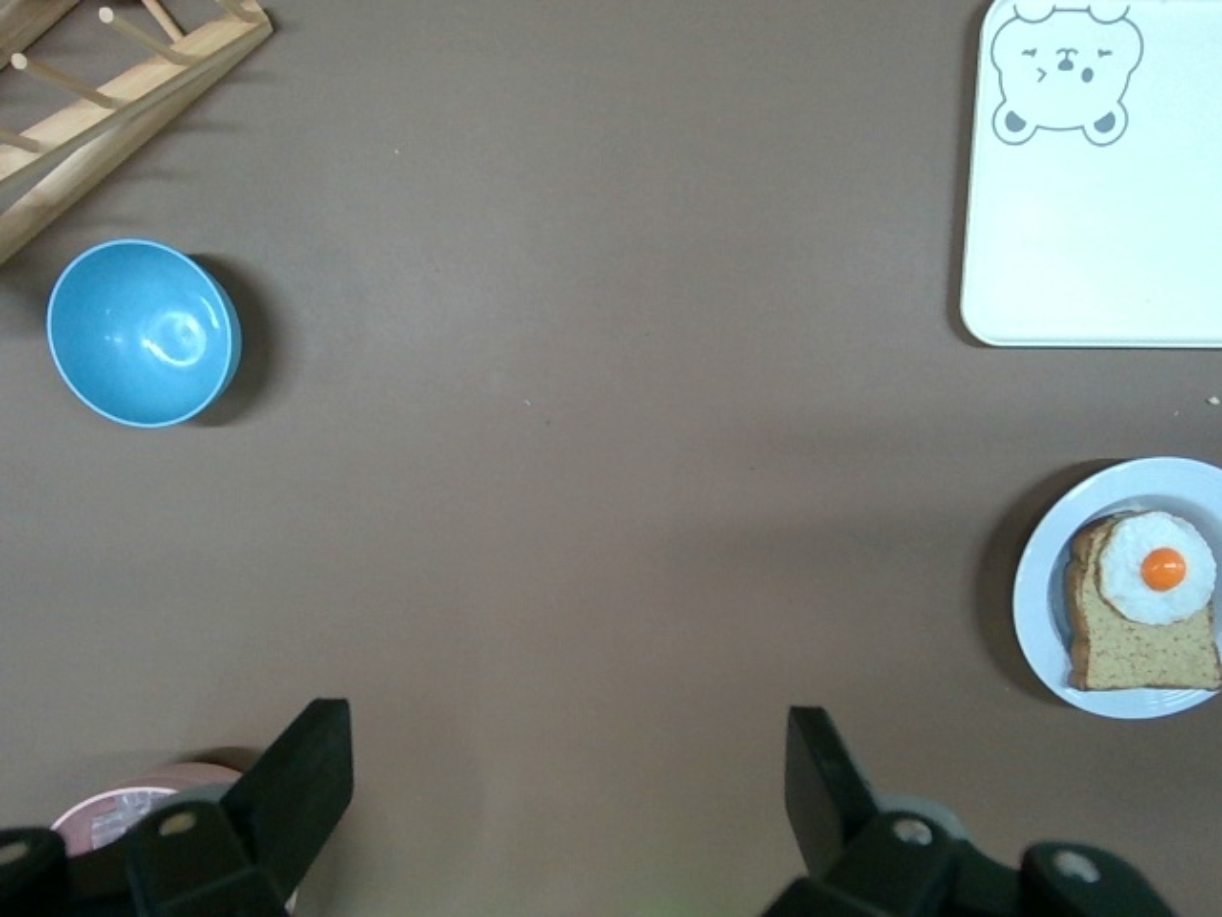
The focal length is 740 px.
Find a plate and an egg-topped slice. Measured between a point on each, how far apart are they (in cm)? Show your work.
Plate: at (1177, 486), depth ~ 58.5 cm
Egg-topped slice: at (1156, 562), depth ~ 58.5 cm
Gap across the image ~ 6.3 cm
Depth gap = 58.5 - 58.5 = 0.0 cm
Total distance = sqrt(gap across the image**2 + depth gap**2) = sqrt(6.3**2 + 0.0**2) = 6.3 cm
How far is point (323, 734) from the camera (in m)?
0.137
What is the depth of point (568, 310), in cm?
58.8
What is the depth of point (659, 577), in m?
0.622
